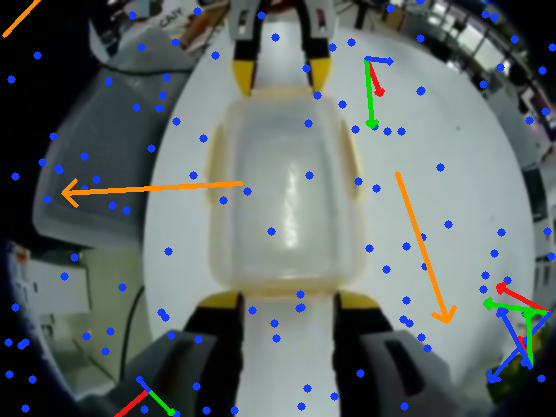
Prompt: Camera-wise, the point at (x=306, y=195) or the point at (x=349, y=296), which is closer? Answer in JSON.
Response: {"answer": "point at (x=349, y=296)"}

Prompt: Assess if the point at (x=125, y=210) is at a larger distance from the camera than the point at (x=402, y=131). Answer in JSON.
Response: {"answer": false}

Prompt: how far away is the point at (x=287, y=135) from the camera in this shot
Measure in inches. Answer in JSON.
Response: {"answer_in": 8.2}

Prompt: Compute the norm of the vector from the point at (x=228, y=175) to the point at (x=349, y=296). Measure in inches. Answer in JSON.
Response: {"answer_in": 6.7}

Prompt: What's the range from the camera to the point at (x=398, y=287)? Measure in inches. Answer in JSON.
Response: {"answer_in": 6.7}

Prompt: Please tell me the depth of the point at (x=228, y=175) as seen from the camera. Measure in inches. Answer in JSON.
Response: {"answer_in": 7.8}

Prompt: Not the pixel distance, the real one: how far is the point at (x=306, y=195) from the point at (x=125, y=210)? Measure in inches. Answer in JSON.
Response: {"answer_in": 10.0}

